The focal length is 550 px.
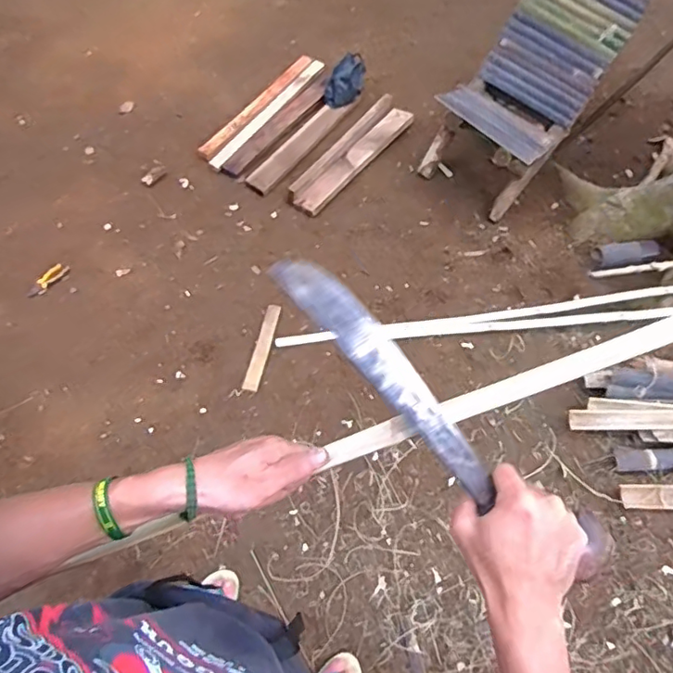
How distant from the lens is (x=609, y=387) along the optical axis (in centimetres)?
168.8

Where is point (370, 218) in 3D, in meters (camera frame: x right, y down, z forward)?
(0.131, -0.456, 2.115)

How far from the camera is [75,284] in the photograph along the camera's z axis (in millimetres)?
1868

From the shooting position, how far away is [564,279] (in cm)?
201.1

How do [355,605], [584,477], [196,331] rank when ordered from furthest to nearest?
1. [196,331]
2. [584,477]
3. [355,605]

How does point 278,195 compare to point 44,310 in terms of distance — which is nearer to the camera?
point 44,310

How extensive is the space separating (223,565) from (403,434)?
1138 mm

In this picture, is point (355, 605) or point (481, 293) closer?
point (355, 605)

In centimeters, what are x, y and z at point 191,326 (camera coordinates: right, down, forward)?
(-48.3, -3.2, 182.3)

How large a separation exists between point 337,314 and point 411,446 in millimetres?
1291

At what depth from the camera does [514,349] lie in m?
1.836

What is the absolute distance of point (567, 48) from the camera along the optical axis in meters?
1.952

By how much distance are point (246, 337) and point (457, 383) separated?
707 millimetres

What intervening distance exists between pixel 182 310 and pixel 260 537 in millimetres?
798

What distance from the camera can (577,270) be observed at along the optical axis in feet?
6.712

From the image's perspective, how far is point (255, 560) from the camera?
4.767 feet

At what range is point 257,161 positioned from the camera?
220.3 centimetres

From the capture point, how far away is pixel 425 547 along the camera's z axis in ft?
4.885

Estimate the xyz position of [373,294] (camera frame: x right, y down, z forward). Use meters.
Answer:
(0.128, -0.148, 1.922)

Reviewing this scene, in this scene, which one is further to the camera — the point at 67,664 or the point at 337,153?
the point at 337,153

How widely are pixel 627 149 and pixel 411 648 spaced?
2238 millimetres

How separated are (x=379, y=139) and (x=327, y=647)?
185.7 centimetres

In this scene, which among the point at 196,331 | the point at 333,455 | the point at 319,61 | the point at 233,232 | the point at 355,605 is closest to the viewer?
the point at 333,455
